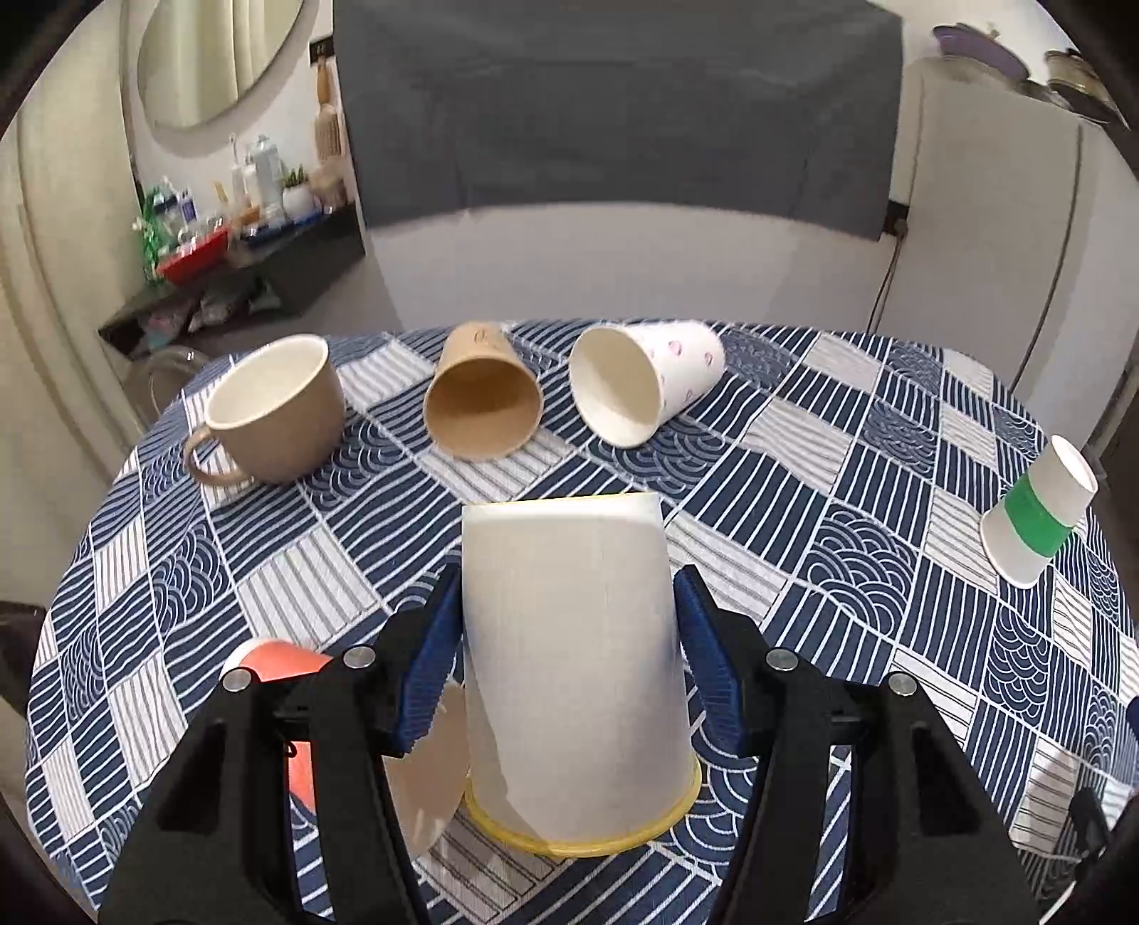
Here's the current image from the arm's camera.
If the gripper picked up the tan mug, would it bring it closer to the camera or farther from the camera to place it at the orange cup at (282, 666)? closer
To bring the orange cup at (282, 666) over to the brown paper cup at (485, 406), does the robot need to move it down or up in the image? up
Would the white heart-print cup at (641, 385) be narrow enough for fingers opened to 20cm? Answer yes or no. yes
